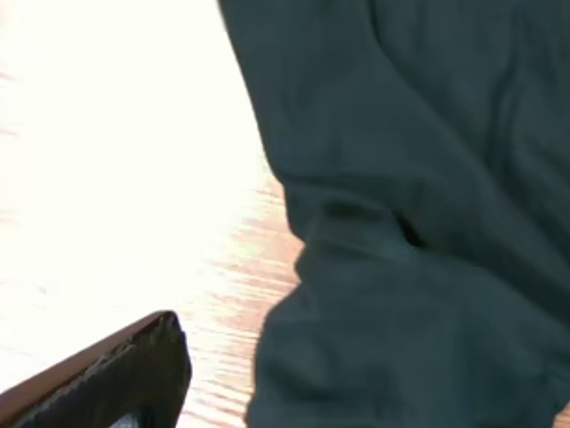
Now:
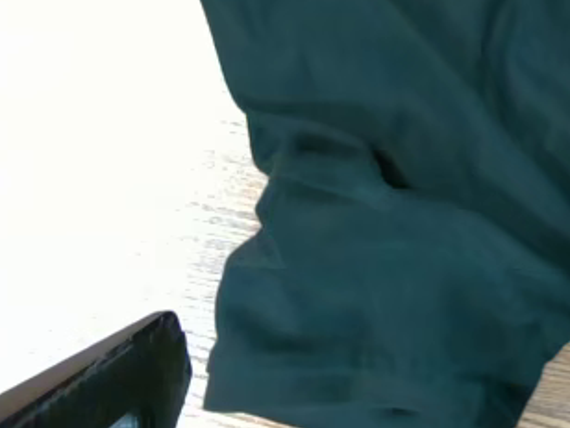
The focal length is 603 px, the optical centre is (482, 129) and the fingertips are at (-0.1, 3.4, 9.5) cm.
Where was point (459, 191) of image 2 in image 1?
[472, 251]
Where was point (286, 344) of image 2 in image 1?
[316, 395]
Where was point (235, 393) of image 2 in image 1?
out of view
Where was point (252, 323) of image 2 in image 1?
[286, 375]
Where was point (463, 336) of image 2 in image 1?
[478, 387]
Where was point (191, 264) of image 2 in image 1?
[232, 322]
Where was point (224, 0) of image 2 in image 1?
[267, 90]
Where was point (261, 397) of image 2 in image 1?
out of view
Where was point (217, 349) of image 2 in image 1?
[253, 402]
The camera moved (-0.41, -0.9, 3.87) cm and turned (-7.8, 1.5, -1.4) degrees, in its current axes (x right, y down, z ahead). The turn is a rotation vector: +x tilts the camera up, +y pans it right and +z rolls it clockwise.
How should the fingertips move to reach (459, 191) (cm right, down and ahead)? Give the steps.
In image 1: (472, 251)
Lens distortion: small
With the camera's turn undone = (472, 251) rotated by (7.8, -1.5, 1.4) degrees = (455, 167)
Disparity in y = 167 - 191 = -24 px
Pixels from centre = 167 - 129 = 38 px
Depth = (focal length * move down - pixels from centre * move ahead) / disparity = (603 * (-0.9) - 38 * 3.87) / (-24) = (-542.7 - 147.06) / (-24) = -689.76 / (-24) = 28.7 cm
Right of the camera = (x - centre x) * depth / focal length = (459 - 482) * 28.7 / 603 = -1.1 cm
Down from the camera = (y - centre y) * depth / focal length = (191 - 129) * 28.7 / 603 = 3.0 cm
Offset = (right, down, depth) - fingertips = (-1.1, 3.0, 28.7) - (-0.1, 3.4, 9.5) = (-1.0, -0.4, 19.2) cm
If I closed now, would that point be between the fingertips? no
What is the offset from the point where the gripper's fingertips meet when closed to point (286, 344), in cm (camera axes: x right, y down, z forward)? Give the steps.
In image 1: (316, 395)
Lens distortion: small
With the camera's turn undone = (316, 395) rotated by (7.8, -1.5, 1.4) degrees = (302, 299)
Disparity in y = 299 - 344 = -45 px
Pixels from centre = 299 - 129 = 170 px
Depth = (focal length * move down - pixels from centre * move ahead) / disparity = (603 * (-0.9) - 170 * 3.87) / (-45) = (-542.7 - 657.9) / (-45) = -1200.6 / (-45) = 26.7 cm
Right of the camera = (x - centre x) * depth / focal length = (286 - 482) * 26.7 / 603 = -8.7 cm
Down from the camera = (y - centre y) * depth / focal length = (344 - 129) * 26.7 / 603 = 9.5 cm
Offset = (right, down, depth) - fingertips = (-8.7, 9.5, 26.7) - (-0.1, 3.4, 9.5) = (-8.6, 6.1, 17.2) cm
If I closed now, would that point be between the fingertips? no
